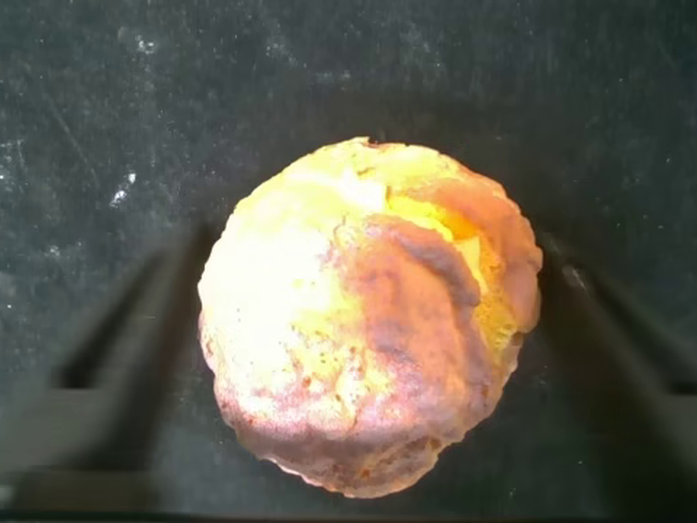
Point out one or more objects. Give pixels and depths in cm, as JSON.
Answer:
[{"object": "round golden-brown muffin", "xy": [366, 311], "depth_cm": 7.5}]

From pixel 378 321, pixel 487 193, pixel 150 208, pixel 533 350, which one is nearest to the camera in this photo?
pixel 378 321

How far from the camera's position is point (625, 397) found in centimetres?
9.0

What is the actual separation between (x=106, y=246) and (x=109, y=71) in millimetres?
44

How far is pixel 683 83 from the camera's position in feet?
0.369

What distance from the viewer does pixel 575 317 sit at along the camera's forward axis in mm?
110

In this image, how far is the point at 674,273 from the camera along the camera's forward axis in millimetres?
131

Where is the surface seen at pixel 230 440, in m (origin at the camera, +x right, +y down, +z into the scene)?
(-0.038, 0.058, 0.149)

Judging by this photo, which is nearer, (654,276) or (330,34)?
(330,34)

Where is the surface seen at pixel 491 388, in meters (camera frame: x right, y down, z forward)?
(0.025, 0.023, 0.085)

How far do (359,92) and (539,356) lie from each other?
0.092 m

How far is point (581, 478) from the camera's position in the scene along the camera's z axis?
159 mm

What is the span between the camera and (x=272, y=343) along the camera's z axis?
76mm

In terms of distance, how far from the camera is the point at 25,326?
13.1 centimetres

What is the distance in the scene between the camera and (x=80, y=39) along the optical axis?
104 millimetres

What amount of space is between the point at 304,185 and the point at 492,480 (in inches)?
4.89

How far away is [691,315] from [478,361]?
92 millimetres

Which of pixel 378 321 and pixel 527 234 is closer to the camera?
pixel 378 321
